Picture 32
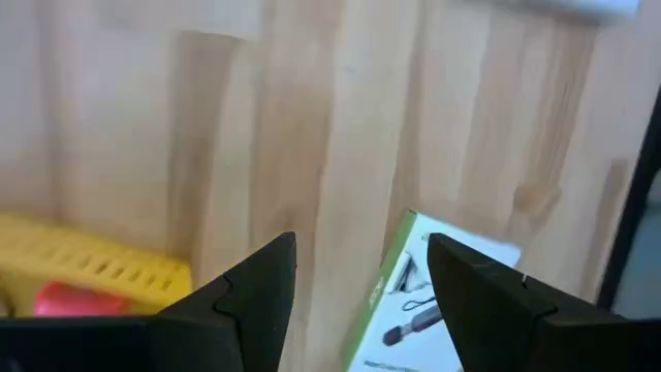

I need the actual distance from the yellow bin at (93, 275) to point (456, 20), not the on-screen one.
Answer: 11.3in
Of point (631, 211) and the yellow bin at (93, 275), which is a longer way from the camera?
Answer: point (631, 211)
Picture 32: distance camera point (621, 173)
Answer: 11.5in
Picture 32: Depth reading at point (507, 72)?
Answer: 10.1in
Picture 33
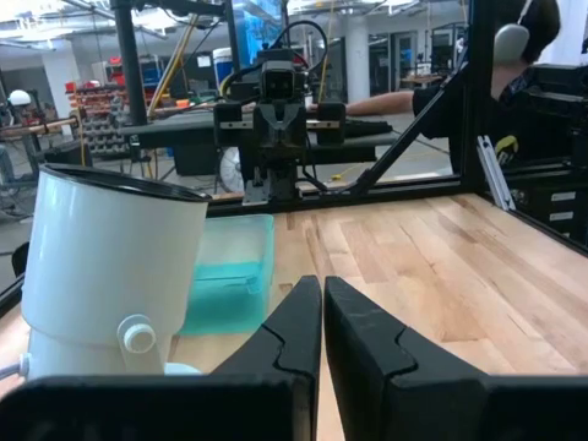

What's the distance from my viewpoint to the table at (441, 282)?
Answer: 19.5in
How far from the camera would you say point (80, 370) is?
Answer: 8.7in
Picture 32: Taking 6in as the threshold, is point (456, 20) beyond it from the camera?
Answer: yes
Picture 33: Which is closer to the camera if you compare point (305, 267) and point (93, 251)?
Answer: point (93, 251)
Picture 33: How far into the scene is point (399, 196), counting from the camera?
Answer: 31.0in
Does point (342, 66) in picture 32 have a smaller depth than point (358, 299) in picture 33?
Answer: no
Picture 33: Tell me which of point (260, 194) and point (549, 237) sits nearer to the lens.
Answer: point (549, 237)
